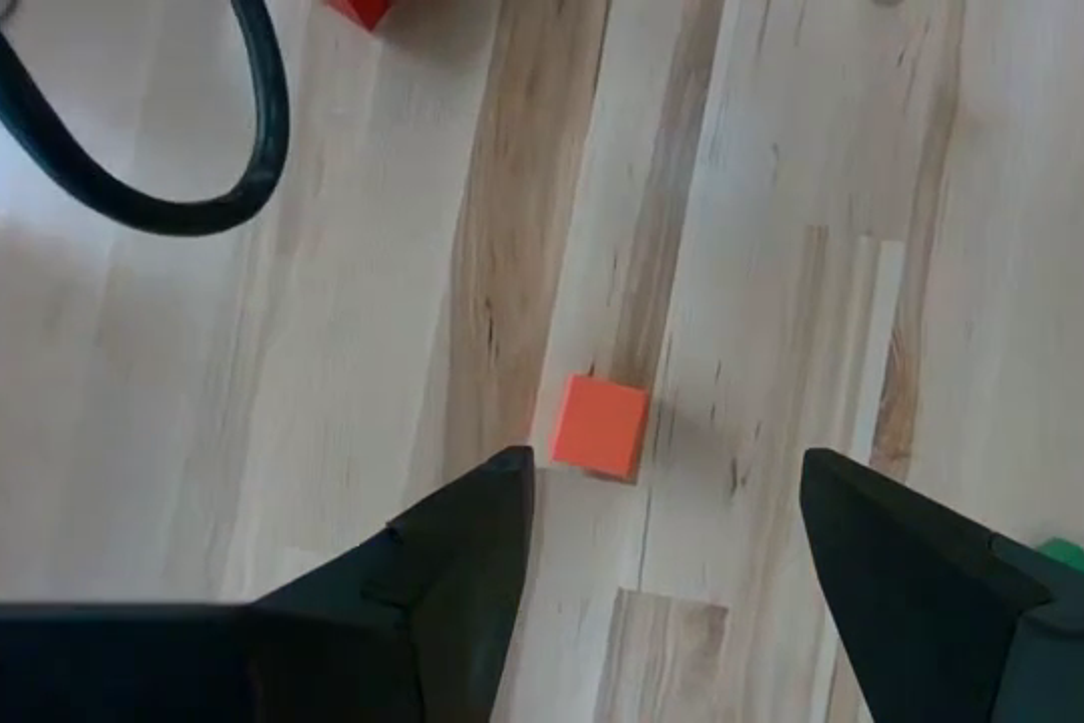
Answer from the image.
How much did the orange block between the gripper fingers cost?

Can't tell from the photo

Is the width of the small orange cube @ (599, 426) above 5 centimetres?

no

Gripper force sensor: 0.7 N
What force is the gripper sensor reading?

0.7 N

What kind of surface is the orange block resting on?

A light wooden surface

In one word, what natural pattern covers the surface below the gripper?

Grain

